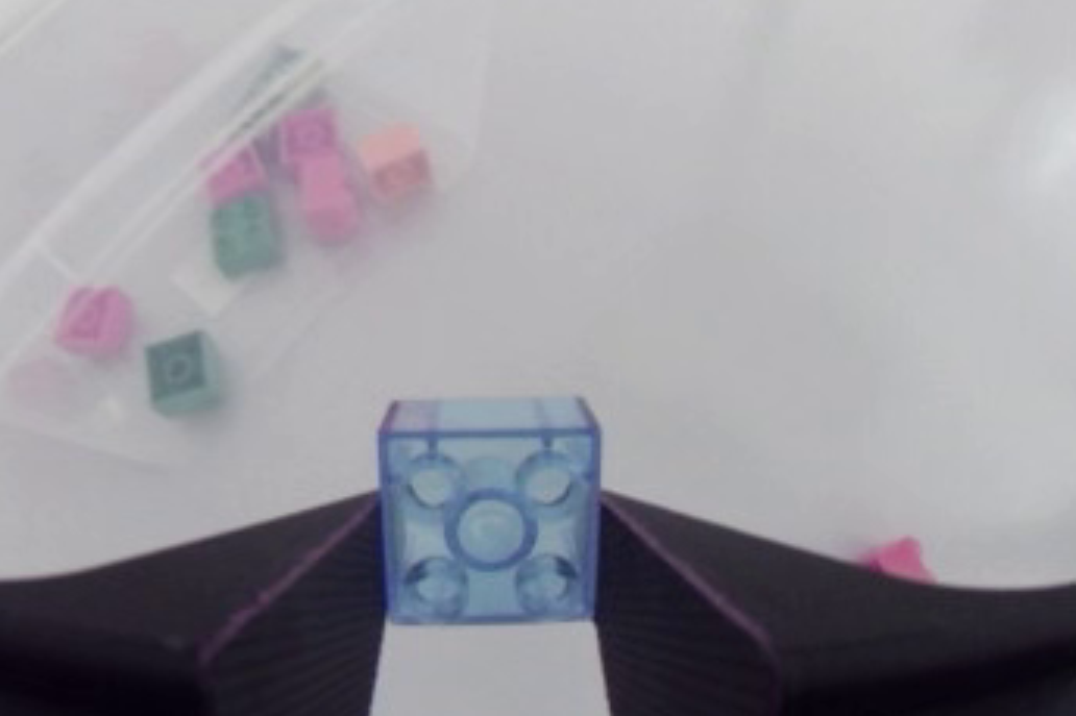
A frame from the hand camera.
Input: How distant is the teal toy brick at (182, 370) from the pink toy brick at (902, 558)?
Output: roughly 11.7 inches
